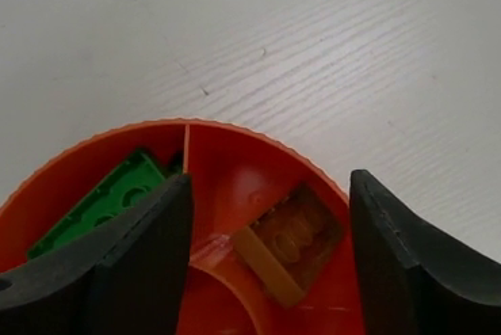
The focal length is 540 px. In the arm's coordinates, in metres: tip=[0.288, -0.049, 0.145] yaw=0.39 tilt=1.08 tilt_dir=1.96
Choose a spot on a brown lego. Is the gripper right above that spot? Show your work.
Brown lego: pixel (289, 244)
Going straight down, the gripper lands at: (278, 193)
Offset right in the picture ≈ 0.003 m
Offset up in the picture ≈ -0.019 m
Picture right, in the arm's axes = (cos(yaw), sin(yaw)) = (cos(0.39), sin(0.39)) = (0.925, 0.380)
Picture up, in the arm's axes = (-sin(yaw), cos(yaw)) = (-0.380, 0.925)
Move = offset right × picture right + offset up × picture up = 0.003 × (0.925, 0.380) + (-0.019) × (-0.380, 0.925) = (0.010, -0.016) m
Target = tip + move = (0.288, -0.049) + (0.010, -0.016) = (0.298, -0.065) m
Length of the move = √(0.010² + (-0.016)²) = 0.019 m
Lined up (within 0.02 m)? 0.019 < 0.02, so yes
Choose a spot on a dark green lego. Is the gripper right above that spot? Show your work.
Dark green lego: pixel (129, 183)
Going straight down, the gripper lands at: (278, 193)
Offset right in the picture ≈ -0.059 m
Offset up in the picture ≈ 0.005 m
Picture right, in the arm's axes = (cos(yaw), sin(yaw)) = (cos(0.39), sin(0.39)) = (0.925, 0.380)
Picture up, in the arm's axes = (-sin(yaw), cos(yaw)) = (-0.380, 0.925)
Move = offset right × picture right + offset up × picture up = -0.059 × (0.925, 0.380) + 0.005 × (-0.380, 0.925) = (-0.056, -0.018) m
Target = tip + move = (0.288, -0.049) + (-0.056, -0.018) = (0.232, -0.067) m
Length of the move = √((-0.056)² + (-0.018)²) = 0.059 m
Lined up (within 0.02 m)? 0.059 ≥ 0.02, so no
